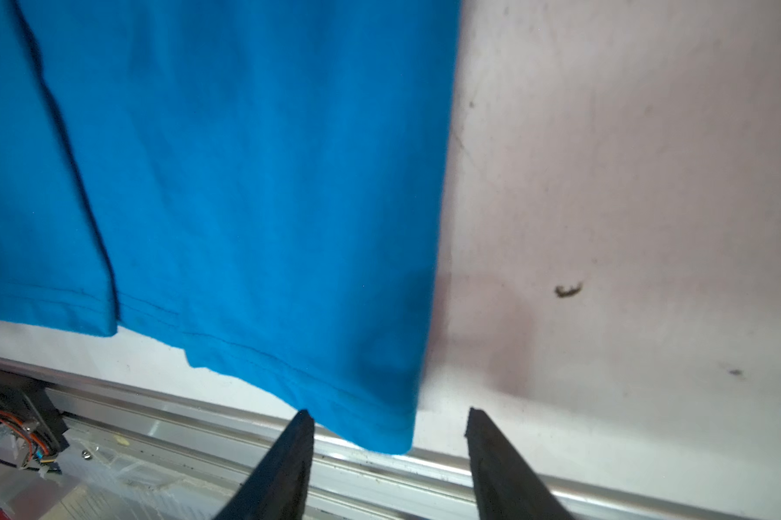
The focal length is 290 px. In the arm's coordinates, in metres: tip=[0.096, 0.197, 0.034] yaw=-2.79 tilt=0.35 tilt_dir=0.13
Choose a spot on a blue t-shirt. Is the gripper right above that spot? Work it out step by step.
Blue t-shirt: pixel (217, 145)
Where the gripper would land: (401, 383)
Error right in the picture ≈ -0.064 m
Error up in the picture ≈ 0.078 m
Picture right, in the arm's axes = (cos(yaw), sin(yaw)) = (cos(-2.79), sin(-2.79)) = (-0.939, -0.344)
Picture up, in the arm's axes = (-sin(yaw), cos(yaw)) = (0.344, -0.939)
Move = error right × picture right + error up × picture up = -0.064 × (-0.939, -0.344) + 0.078 × (0.344, -0.939) = (0.087, -0.051) m
Goal = tip + move = (0.096, 0.197) + (0.087, -0.051) = (0.183, 0.146) m
Distance to move = √(0.087² + (-0.051)²) = 0.101 m
Lined up (within 0.02 m)? 0.101 ≥ 0.02, so no
